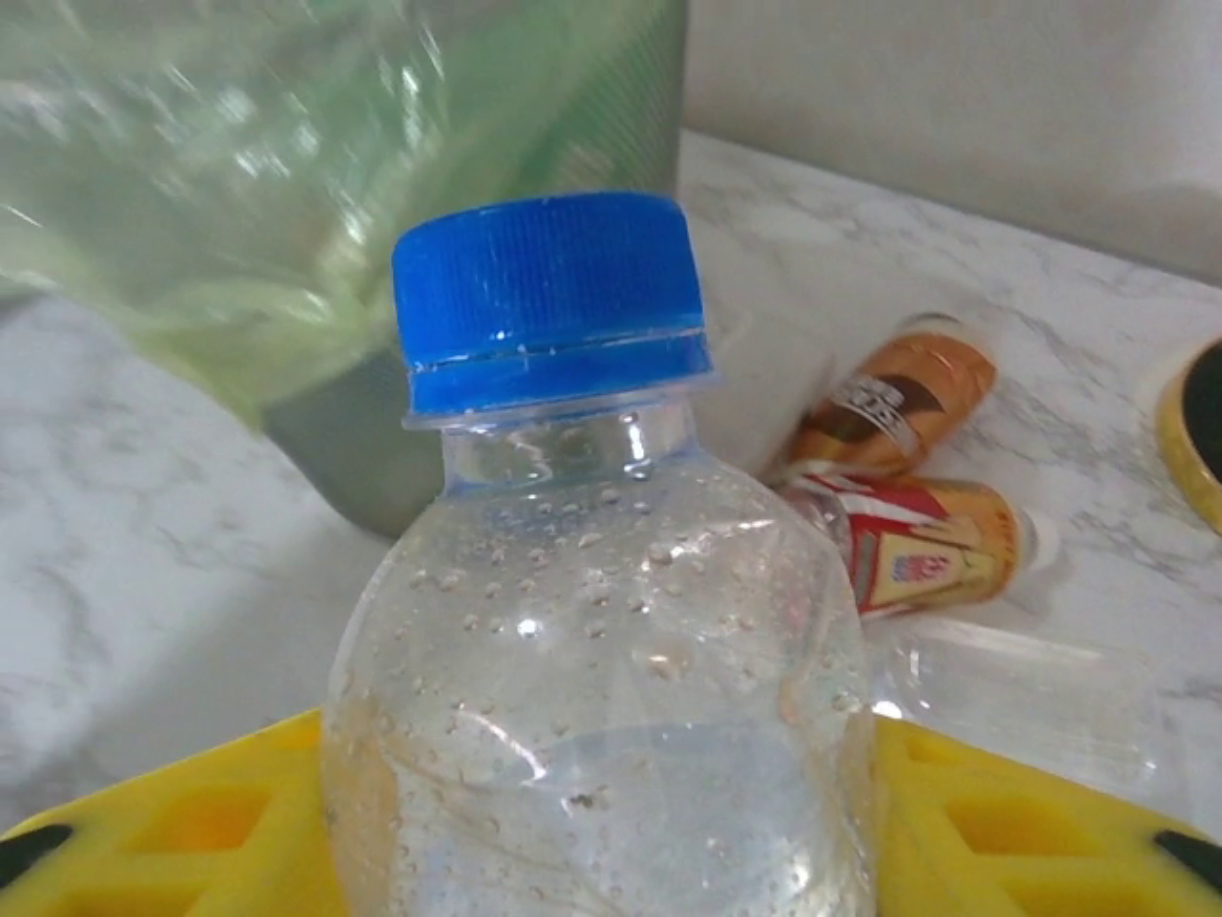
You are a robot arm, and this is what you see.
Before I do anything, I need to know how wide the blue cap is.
The blue cap: about 1.8 centimetres.

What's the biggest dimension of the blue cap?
Probably 2.9 centimetres.

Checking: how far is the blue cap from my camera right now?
The blue cap sits about 6.5 centimetres away.

